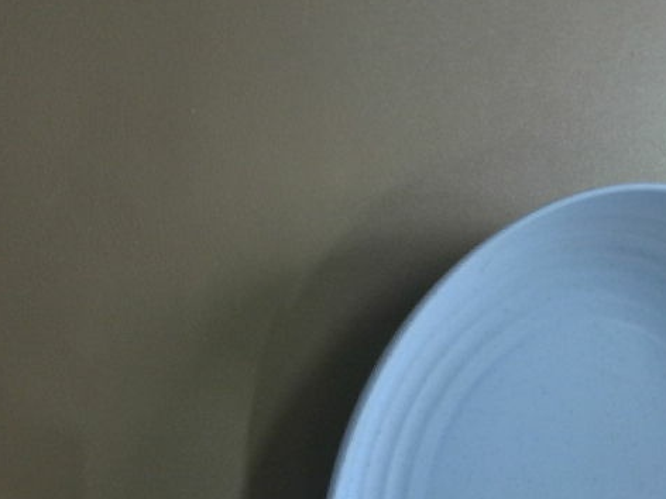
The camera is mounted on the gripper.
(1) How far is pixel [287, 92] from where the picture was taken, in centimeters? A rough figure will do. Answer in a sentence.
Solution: From the viewpoint of this photo, pixel [287, 92] is 20 cm away.
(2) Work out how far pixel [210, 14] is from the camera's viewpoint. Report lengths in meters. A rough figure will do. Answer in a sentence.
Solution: From the viewpoint of this photo, pixel [210, 14] is 0.19 m away.
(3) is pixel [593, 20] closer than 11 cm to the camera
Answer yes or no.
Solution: No
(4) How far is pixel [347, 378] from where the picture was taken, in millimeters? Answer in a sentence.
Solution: Along the camera's viewing axis, pixel [347, 378] is 205 mm out.
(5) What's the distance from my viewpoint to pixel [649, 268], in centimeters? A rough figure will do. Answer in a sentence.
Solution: The distance between the lens and pixel [649, 268] is 24 cm.
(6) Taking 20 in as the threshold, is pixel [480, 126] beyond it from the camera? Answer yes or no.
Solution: No
